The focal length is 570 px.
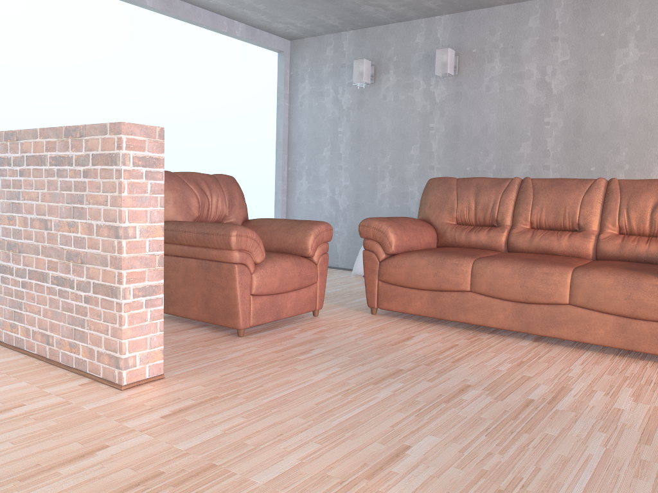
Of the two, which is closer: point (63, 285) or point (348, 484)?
point (348, 484)

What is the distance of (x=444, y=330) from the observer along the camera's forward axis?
347 cm

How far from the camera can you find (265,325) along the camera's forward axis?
3438mm

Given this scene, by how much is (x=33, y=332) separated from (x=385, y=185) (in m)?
3.74

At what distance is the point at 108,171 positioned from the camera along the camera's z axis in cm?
224

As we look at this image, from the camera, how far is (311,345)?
3023 millimetres

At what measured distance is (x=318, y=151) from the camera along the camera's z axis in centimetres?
616

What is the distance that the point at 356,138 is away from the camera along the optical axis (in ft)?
19.2

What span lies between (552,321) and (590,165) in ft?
6.56

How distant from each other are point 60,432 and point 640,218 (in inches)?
131

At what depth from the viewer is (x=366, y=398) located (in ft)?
7.45

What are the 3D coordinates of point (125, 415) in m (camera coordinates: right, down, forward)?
(-0.72, 0.60, 2.02)

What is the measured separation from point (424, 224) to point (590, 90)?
1.80 metres

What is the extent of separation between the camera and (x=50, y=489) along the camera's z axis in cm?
152

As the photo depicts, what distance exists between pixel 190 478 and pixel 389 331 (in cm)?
195

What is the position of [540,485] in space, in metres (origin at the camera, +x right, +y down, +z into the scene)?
(0.60, 0.68, 1.62)

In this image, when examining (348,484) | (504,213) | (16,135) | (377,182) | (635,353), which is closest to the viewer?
(348,484)

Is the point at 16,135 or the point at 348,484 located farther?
the point at 16,135

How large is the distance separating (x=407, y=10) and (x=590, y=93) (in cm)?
175

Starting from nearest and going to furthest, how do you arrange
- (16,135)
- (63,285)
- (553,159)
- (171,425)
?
(171,425), (63,285), (16,135), (553,159)

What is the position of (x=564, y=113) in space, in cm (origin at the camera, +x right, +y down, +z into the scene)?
(193, -109, 468)

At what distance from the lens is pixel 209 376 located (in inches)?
97.5
